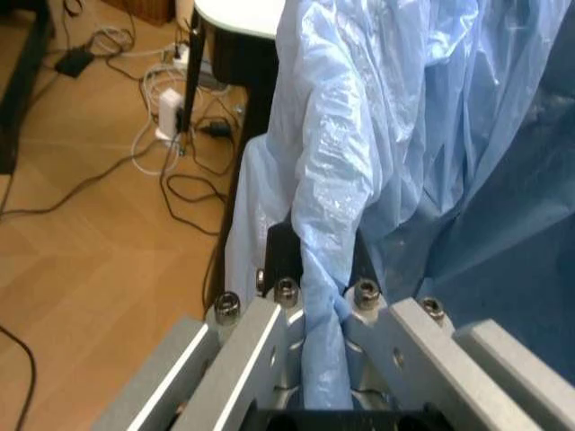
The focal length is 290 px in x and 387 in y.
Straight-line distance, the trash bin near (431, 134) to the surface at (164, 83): 148.4 centimetres.
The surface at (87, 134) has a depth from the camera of 111.7 centimetres.
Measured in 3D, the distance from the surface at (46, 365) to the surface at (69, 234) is 30.9 centimetres.
